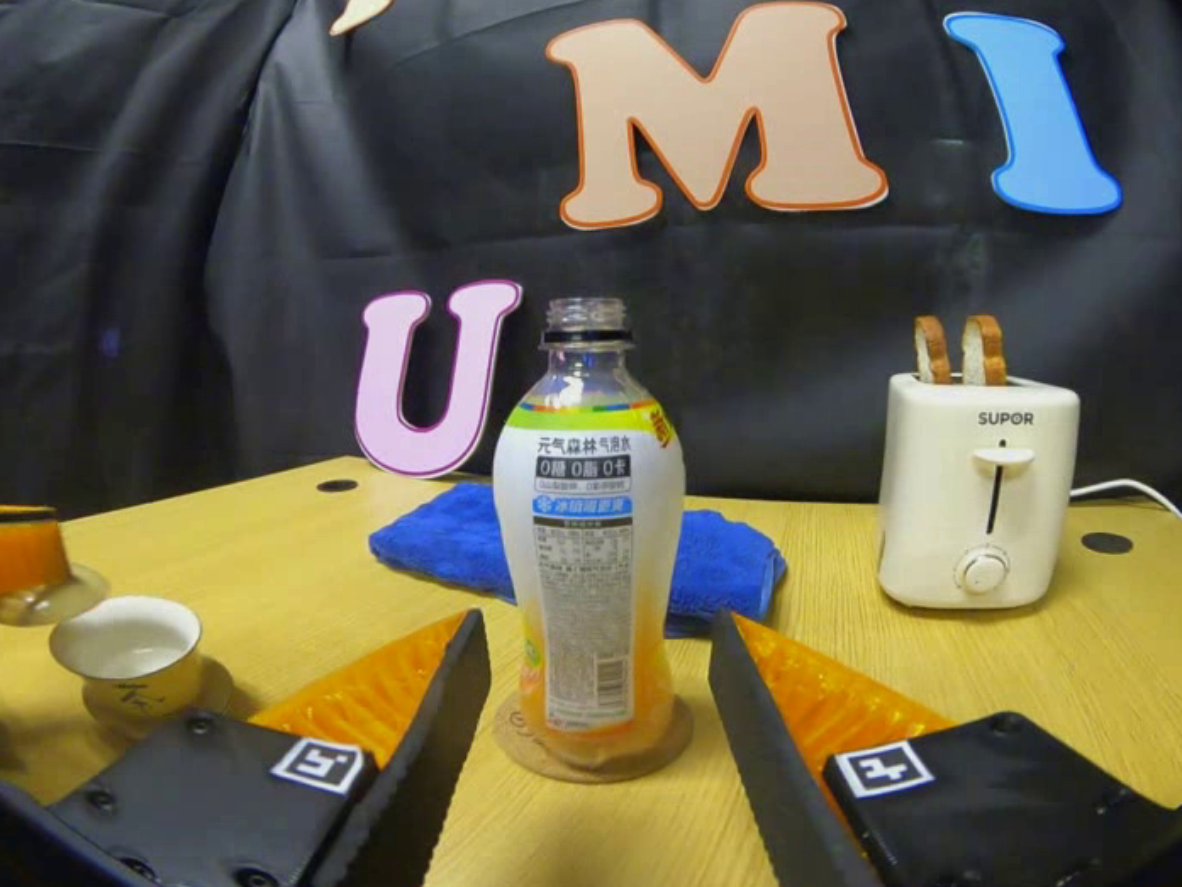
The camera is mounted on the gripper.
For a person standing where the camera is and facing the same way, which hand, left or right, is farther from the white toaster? left
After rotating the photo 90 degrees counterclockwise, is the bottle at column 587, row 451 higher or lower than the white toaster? lower
